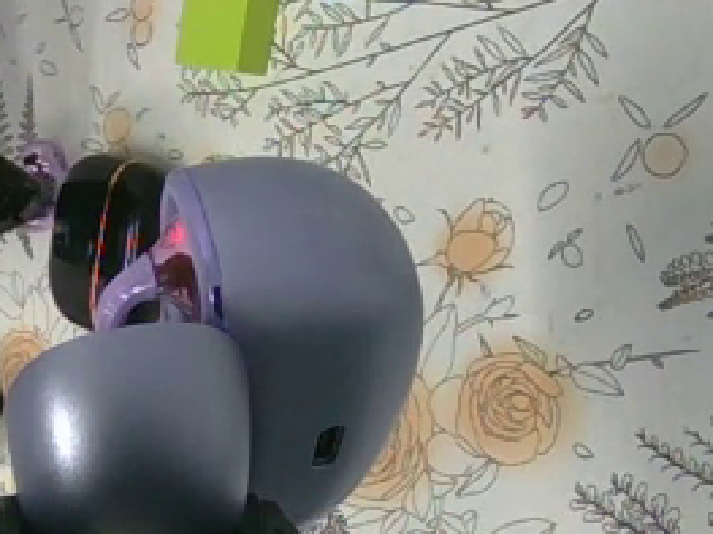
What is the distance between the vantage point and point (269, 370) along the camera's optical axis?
0.426ft

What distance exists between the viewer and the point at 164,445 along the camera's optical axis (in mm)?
116

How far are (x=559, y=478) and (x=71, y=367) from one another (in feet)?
0.58

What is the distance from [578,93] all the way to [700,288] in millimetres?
50

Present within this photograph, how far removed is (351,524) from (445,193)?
8.8 cm

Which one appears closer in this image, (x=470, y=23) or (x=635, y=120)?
(x=635, y=120)

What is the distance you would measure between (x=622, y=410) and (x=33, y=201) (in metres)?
0.19

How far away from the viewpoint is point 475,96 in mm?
286

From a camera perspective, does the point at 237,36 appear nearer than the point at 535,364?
No

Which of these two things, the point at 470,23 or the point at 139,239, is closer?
the point at 470,23

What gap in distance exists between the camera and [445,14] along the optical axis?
291 mm

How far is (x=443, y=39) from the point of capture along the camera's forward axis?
292 millimetres

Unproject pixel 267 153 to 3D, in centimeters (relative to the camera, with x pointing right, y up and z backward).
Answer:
(-2.6, 3.1, -32.6)

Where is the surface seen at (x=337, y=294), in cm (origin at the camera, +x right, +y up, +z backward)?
(-0.3, -0.3, -13.1)

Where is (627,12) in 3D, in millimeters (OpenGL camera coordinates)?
(55, 52, -264)

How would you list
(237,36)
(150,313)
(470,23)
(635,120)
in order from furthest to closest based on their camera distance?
1. (237,36)
2. (470,23)
3. (635,120)
4. (150,313)

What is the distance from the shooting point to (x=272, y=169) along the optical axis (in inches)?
5.38

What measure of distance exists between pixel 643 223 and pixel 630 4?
0.150 ft

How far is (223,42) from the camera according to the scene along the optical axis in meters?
0.32

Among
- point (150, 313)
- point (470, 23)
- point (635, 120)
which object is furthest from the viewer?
point (470, 23)

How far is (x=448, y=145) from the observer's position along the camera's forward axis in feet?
0.95

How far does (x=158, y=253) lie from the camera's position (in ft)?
0.44

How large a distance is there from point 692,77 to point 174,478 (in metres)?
0.17
